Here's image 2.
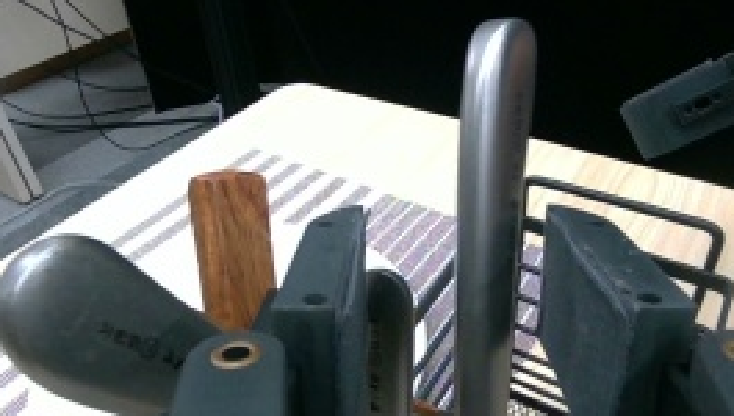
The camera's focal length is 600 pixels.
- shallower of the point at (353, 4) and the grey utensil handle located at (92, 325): the grey utensil handle located at (92, 325)
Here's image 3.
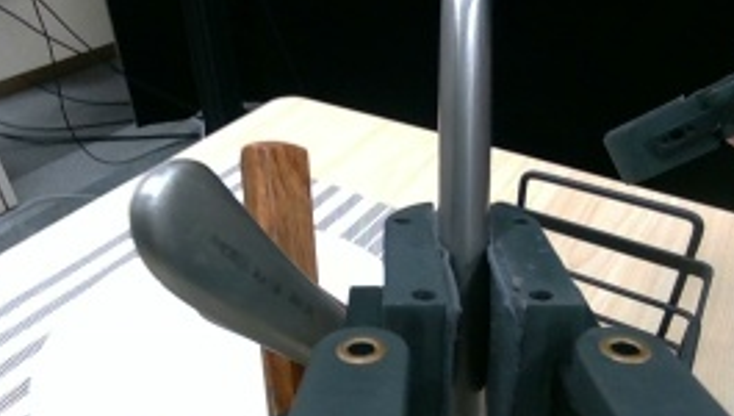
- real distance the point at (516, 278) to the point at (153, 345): 0.304 m
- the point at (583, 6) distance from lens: 1.075 m
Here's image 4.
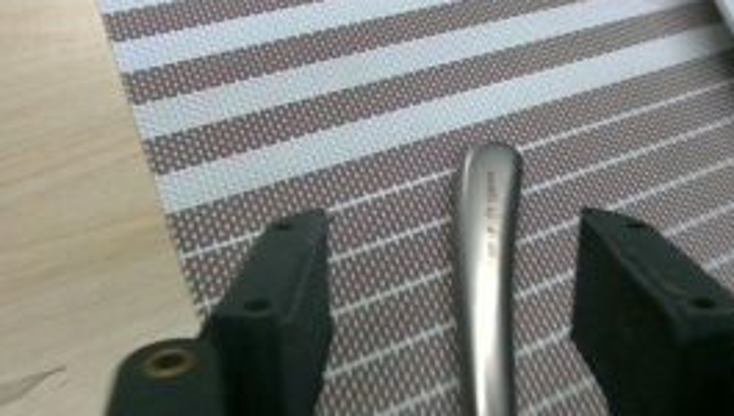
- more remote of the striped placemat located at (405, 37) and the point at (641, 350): the striped placemat located at (405, 37)
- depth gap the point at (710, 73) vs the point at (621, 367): 0.111 m
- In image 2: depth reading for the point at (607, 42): 1.085 m
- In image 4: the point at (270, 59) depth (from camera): 0.174 m
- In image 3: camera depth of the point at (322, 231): 0.438 m
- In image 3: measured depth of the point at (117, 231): 0.446 m
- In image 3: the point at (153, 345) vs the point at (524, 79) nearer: the point at (153, 345)
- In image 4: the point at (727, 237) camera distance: 0.163 m
